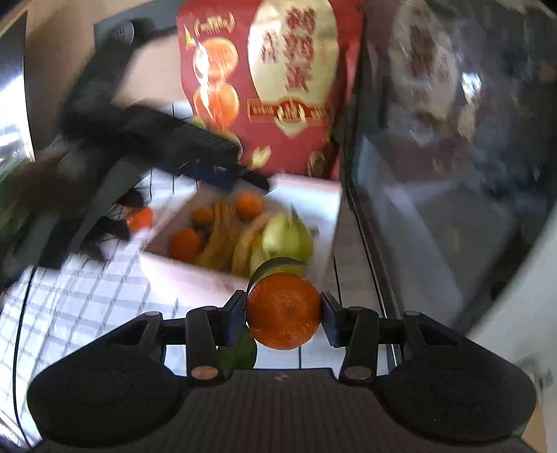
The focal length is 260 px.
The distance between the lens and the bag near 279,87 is 12.1 inches.
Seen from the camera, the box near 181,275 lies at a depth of 9.6 inches.
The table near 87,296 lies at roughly 11.0 inches from the camera.
